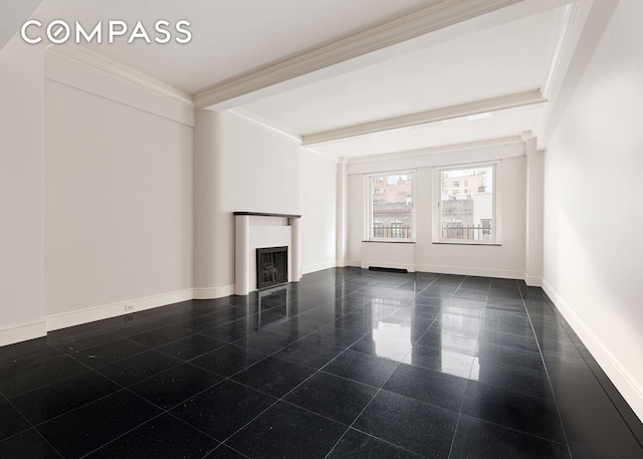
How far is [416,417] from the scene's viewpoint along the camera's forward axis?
65.7 inches

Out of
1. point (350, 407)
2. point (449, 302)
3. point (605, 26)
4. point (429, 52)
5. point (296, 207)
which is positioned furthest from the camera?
point (296, 207)

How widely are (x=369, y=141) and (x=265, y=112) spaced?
2.41 m

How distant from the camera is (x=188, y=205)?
14.1ft

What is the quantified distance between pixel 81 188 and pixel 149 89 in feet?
4.91

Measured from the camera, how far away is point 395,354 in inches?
98.5

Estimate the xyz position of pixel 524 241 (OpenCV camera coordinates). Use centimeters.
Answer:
(413, 24, 601)

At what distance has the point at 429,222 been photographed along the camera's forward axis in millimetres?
6988

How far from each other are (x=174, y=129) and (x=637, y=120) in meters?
4.62

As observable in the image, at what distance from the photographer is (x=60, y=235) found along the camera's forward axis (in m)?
3.02

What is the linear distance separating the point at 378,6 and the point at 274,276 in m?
4.20

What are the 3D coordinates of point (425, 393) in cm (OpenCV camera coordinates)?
(67, 106, 191)

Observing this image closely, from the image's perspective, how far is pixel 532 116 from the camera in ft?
15.9

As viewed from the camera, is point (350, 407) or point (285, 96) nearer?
point (350, 407)

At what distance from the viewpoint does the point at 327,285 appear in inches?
211

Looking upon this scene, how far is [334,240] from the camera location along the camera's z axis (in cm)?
778

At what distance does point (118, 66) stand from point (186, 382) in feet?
11.5

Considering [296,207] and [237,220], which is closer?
[237,220]

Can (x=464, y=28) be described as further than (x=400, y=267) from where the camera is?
No

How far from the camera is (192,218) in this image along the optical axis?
436cm

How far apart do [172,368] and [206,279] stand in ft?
7.27

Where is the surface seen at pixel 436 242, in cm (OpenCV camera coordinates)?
(268, 30, 691)

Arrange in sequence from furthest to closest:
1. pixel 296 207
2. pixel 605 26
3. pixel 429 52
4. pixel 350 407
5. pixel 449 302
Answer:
1. pixel 296 207
2. pixel 449 302
3. pixel 429 52
4. pixel 605 26
5. pixel 350 407
